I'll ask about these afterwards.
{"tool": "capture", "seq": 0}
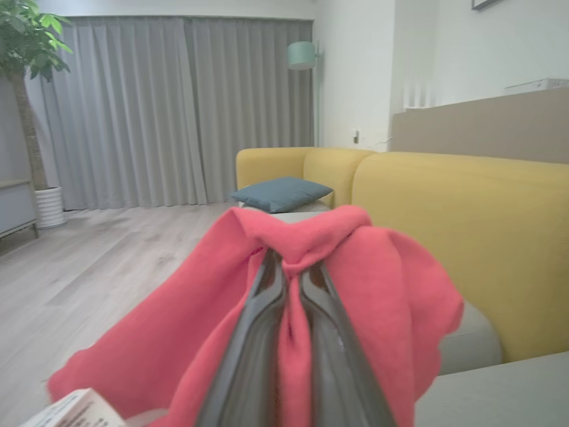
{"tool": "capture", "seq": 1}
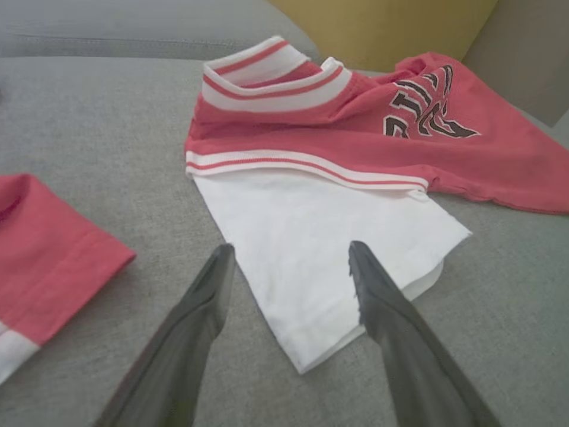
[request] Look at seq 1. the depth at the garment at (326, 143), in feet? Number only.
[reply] 0.6
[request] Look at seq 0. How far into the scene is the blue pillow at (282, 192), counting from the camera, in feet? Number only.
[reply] 5.6
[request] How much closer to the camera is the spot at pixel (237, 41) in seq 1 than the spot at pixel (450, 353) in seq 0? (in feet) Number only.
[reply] 0.3
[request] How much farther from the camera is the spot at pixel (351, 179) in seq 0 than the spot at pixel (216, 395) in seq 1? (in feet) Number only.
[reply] 5.0
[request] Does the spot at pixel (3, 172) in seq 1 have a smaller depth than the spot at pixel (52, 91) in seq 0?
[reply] yes
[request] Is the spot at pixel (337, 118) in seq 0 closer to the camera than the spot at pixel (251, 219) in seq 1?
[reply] no
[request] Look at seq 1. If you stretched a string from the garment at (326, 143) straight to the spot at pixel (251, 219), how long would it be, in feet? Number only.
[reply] 0.3
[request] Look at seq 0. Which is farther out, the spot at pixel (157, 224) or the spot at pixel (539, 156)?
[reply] spot at pixel (157, 224)
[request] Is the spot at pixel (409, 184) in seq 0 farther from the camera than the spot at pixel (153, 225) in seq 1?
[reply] yes
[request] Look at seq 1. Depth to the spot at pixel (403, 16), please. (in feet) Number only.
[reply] 1.7
